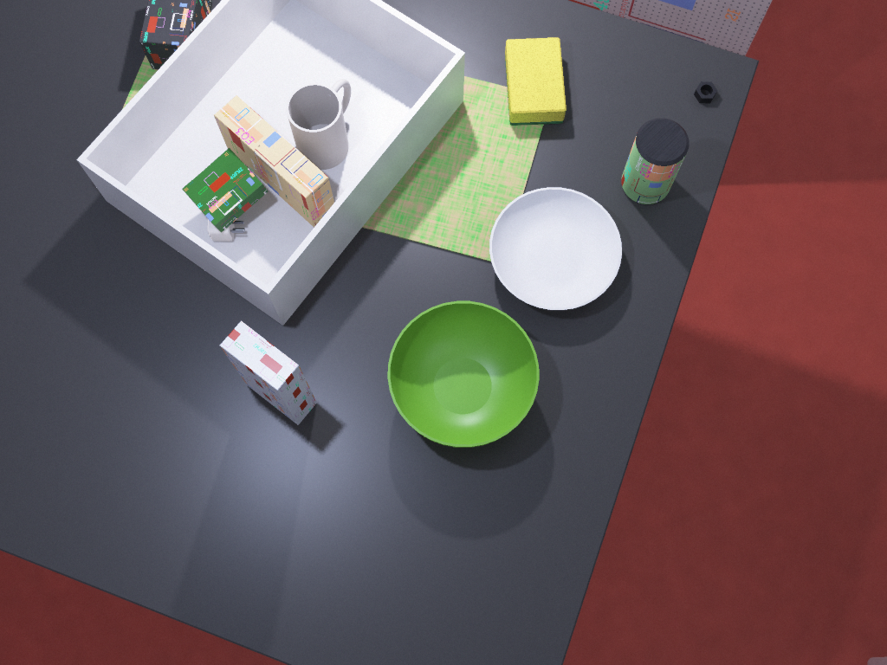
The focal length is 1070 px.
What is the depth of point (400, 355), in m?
1.314
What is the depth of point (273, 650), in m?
1.249
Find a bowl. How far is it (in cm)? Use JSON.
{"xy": [555, 248], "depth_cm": 139.4}
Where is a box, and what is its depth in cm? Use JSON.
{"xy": [269, 372], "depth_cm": 117.1}
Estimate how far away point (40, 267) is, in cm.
139.5
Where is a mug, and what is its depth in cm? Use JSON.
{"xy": [319, 114], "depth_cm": 142.2}
